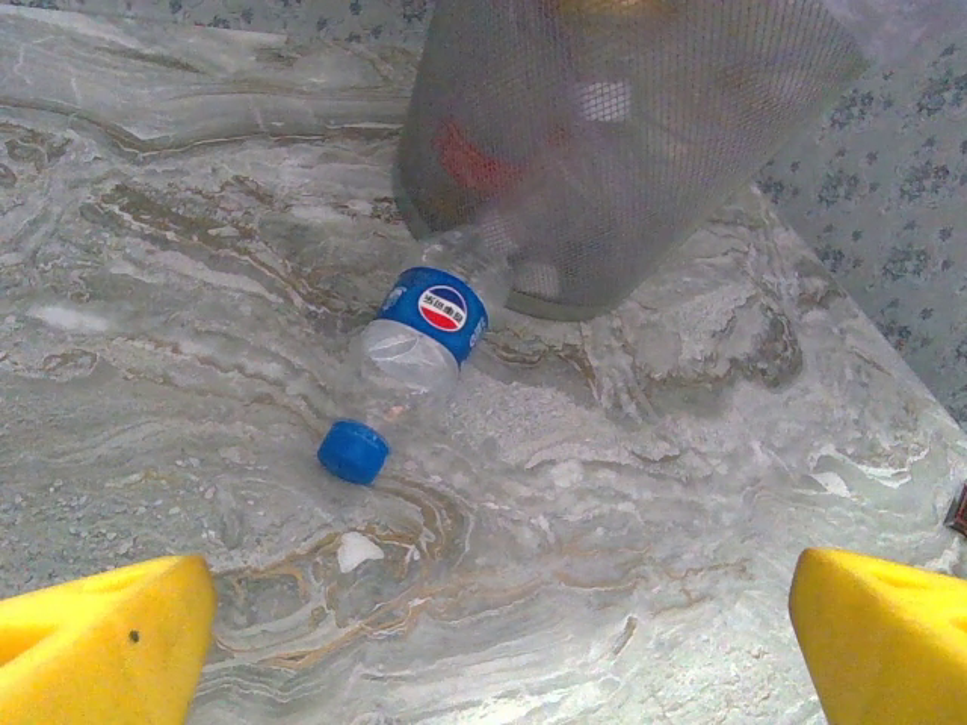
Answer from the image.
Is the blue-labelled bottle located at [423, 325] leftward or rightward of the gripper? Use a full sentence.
The blue-labelled bottle located at [423, 325] lies to the gripper's left.
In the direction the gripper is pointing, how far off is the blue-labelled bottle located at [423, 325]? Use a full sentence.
Along the gripper's pointing direction, the blue-labelled bottle located at [423, 325] lies ahead of the fingertips by 20.8 cm.
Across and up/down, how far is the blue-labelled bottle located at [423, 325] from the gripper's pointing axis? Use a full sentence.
Aligning the claw with the blue-labelled bottle located at [423, 325] in gripper coordinates takes 3.7 cm left and 4.0 cm down.
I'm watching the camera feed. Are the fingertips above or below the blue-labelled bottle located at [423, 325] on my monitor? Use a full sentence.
The fingertips appear below the blue-labelled bottle located at [423, 325] in the camera image.
